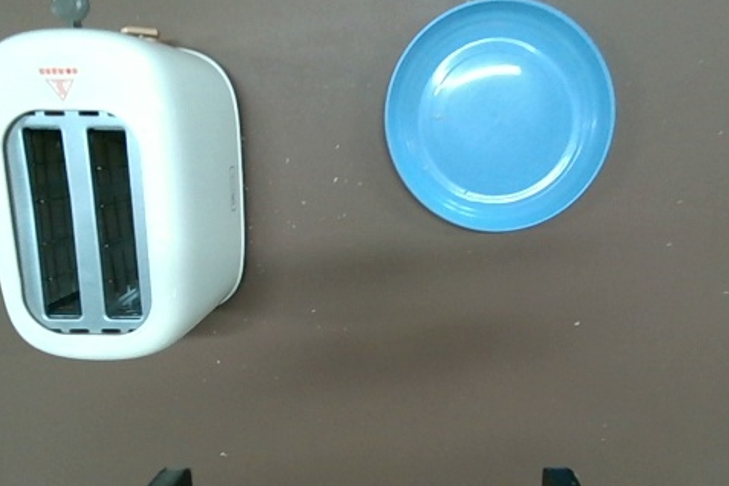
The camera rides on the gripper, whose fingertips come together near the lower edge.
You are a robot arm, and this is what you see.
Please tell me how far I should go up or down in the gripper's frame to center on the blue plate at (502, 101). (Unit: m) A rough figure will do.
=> The gripper should go 0.17m up.
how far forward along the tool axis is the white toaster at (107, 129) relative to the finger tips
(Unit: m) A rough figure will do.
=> About 0.23m.
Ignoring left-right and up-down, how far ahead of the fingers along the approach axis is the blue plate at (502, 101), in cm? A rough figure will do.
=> 38cm or so.
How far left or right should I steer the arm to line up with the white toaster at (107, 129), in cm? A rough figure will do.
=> Just about 19cm left.
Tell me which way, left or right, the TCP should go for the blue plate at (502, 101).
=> Going by the photo, right.
